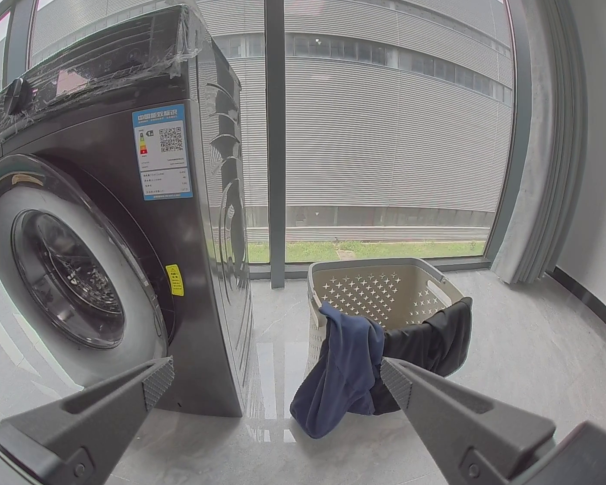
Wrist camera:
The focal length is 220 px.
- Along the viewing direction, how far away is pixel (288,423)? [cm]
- 50.8 cm
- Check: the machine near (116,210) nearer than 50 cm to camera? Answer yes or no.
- yes
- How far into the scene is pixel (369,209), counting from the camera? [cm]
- 116.2 cm
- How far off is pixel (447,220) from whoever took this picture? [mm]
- 1265 mm
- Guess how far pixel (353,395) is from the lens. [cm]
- 41.6 cm
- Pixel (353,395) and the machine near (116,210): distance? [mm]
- 540 mm
